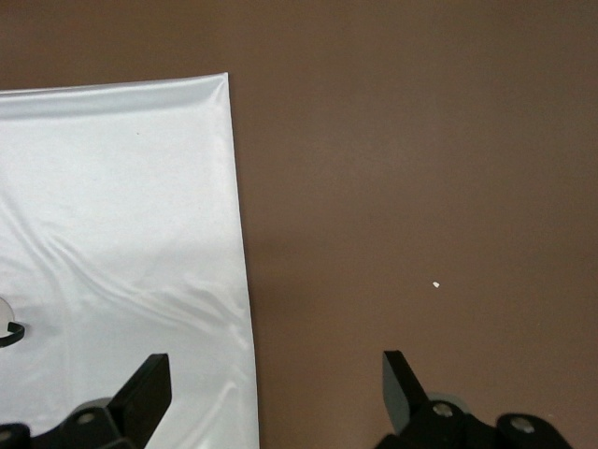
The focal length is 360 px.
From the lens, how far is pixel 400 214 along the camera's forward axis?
0.571 metres

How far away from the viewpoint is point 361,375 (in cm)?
59.2

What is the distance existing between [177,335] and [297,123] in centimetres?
39.0

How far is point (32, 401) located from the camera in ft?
1.958

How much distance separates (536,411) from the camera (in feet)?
1.945

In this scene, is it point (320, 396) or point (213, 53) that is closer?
point (213, 53)

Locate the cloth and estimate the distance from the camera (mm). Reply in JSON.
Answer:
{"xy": [112, 235], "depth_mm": 575}

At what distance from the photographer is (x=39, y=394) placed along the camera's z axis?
23.45 inches

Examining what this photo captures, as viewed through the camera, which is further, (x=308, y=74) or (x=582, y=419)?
(x=582, y=419)

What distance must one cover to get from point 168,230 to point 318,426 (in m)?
0.405

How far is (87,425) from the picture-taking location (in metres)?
0.100

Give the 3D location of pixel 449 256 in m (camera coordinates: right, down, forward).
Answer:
(0.237, 0.049, 0.575)

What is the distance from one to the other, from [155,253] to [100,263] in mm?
92

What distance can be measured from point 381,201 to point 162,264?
1.193 feet

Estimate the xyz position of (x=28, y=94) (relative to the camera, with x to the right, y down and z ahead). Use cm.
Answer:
(-42.7, -20.6, 56.0)

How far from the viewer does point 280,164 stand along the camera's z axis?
1.861ft

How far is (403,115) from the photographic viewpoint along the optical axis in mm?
559
